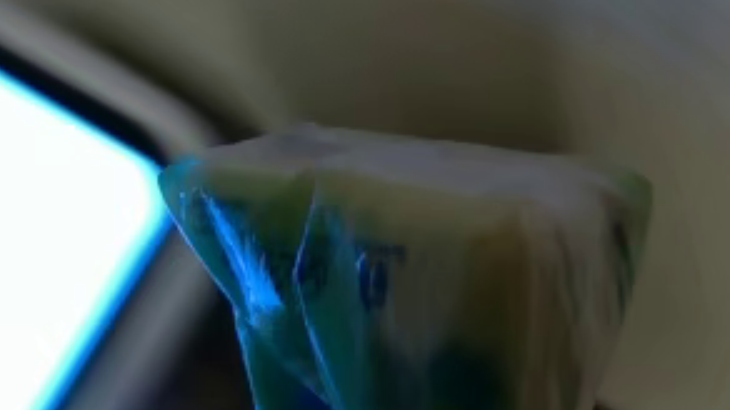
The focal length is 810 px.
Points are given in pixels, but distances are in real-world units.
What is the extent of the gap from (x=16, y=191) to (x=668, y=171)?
0.433 feet

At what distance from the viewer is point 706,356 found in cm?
21.8

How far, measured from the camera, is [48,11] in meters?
0.214

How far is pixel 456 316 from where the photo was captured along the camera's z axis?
0.076 metres

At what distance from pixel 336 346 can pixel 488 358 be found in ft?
0.051

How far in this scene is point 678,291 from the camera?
201 millimetres

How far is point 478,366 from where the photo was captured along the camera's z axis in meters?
0.075

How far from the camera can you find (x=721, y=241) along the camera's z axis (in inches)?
7.15

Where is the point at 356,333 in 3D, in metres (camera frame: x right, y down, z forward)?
(-0.001, 0.013, 0.079)

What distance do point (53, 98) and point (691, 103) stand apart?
0.406 ft

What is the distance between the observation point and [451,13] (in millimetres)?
163

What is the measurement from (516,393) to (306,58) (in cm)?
12.8

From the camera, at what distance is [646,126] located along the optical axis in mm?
165

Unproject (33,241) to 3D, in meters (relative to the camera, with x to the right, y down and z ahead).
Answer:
(-0.062, 0.007, 0.157)

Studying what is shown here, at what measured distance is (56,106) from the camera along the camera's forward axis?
16.2 cm

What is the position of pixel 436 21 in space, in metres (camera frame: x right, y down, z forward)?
(0.015, -0.038, 0.166)

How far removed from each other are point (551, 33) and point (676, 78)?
0.026 metres
